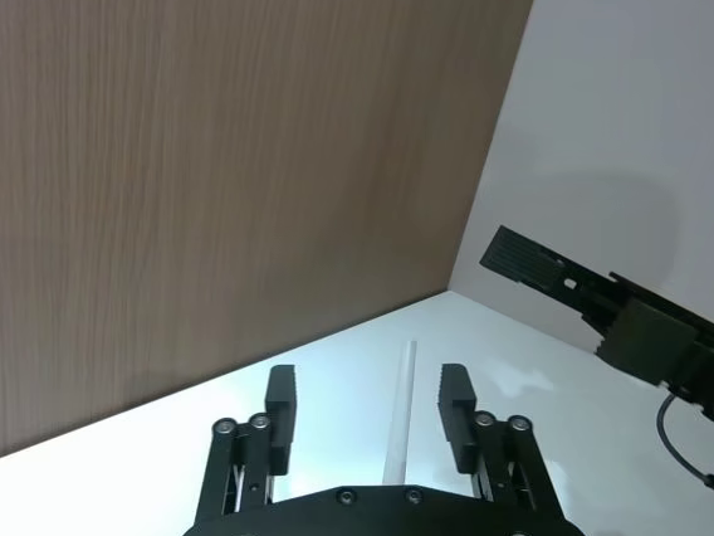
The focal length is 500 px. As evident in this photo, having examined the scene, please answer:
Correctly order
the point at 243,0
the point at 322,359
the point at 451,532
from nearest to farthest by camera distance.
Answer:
the point at 451,532, the point at 243,0, the point at 322,359

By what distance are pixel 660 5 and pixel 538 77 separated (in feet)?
0.494

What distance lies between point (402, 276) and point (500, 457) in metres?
0.553

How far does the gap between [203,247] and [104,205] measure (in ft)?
0.304

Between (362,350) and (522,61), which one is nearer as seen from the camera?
(362,350)

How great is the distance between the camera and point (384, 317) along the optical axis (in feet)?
2.266

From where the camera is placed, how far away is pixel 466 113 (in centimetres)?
65.2

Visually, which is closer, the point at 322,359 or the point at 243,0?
the point at 243,0

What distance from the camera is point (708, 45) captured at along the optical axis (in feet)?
1.858

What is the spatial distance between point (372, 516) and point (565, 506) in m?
0.374

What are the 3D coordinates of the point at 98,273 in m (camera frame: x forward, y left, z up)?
(0.347, 0.183, -0.004)

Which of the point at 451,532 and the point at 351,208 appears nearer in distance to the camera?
the point at 451,532

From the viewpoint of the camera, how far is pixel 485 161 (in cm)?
75.0

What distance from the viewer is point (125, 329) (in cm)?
38.3

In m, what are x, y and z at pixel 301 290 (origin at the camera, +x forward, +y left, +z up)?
(0.534, 0.060, -0.024)

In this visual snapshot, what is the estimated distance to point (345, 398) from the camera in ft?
1.624

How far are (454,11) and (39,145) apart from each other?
43.8 cm

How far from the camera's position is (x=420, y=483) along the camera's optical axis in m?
0.407

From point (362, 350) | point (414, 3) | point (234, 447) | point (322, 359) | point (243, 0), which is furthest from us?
point (362, 350)

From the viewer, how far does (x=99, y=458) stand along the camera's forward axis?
0.359 metres

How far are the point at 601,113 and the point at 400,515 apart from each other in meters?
0.659

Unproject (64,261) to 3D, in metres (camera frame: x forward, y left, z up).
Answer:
(0.324, 0.194, 0.005)

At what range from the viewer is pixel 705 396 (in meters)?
0.131
